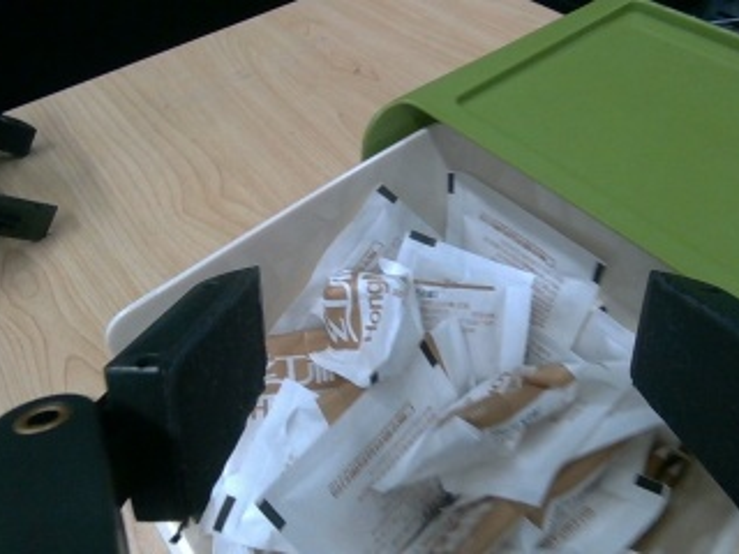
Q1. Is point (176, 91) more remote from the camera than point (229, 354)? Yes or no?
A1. Yes.

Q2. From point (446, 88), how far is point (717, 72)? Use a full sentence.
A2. The Euclidean distance from point (446, 88) to point (717, 72) measures 3.9 in.

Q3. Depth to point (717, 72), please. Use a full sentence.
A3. Point (717, 72) appears at a camera distance of 6.8 in.

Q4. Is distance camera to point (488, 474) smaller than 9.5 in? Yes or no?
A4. Yes.

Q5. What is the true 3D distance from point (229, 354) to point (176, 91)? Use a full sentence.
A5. Point (229, 354) and point (176, 91) sit about 15.2 in from each other.

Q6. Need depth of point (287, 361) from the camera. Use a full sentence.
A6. The distance between the lens and point (287, 361) is 6.5 in.

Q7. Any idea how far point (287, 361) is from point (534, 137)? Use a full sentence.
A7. The direct distance between point (287, 361) and point (534, 137) works out to 4.2 in.

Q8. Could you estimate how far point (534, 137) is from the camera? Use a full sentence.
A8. The camera's distance to point (534, 137) comes out to 6.0 in.

